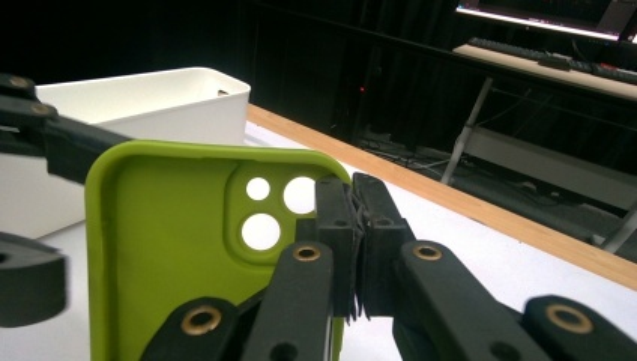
How do pixel (619, 196) and pixel (463, 167) compare, which is closer to the camera? -> pixel (619, 196)
How do pixel (478, 187) and pixel (320, 54) compare, which is closer to the camera? -> pixel (320, 54)
How do pixel (558, 196) and pixel (525, 152) compare, which is closer to the camera? -> pixel (525, 152)
Estimate the camera's range to pixel (407, 214). -> 1.3 ft
